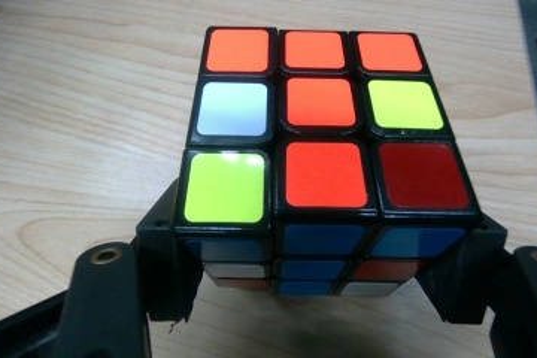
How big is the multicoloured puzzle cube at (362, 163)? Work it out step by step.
Physical size ≈ 5.3 cm
Endpoints: (184, 158), (464, 167)
Size in pixels = √((464 − 184)² + (167 − 158)²) = 280 px
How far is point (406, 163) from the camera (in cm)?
6.0
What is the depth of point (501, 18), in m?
0.192
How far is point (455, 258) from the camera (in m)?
0.065
